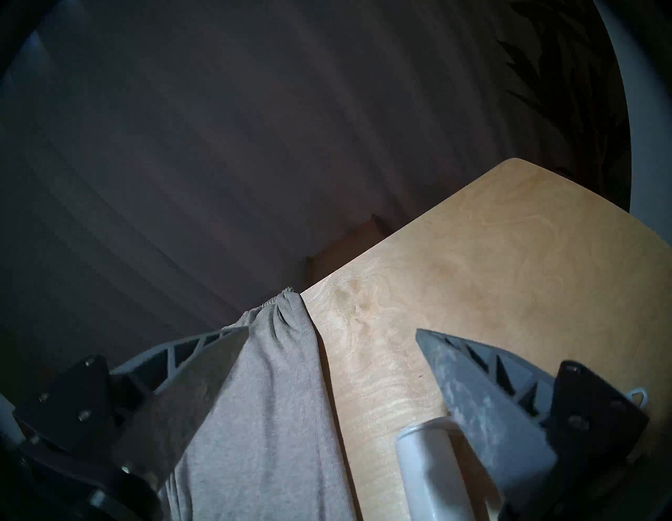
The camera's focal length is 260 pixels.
Question: Judging from the image, how far is point 308,229 from the roller at 434,473? Round it.
Answer: 100 cm

Question: What's the distance from my viewpoint to the roller at 434,473? Round it.
Answer: 15 cm

Question: Need depth of point 298,441 from the camera. Round it.
Answer: 26 cm

Question: depth of point 308,229
Round it.
Answer: 110 cm

Question: Which is farther from the spot the photo was taken from, point 257,45 or point 253,278?
Answer: point 253,278

Question: Guess how far point 484,80 is from the lens. Round it.
Answer: 80 cm

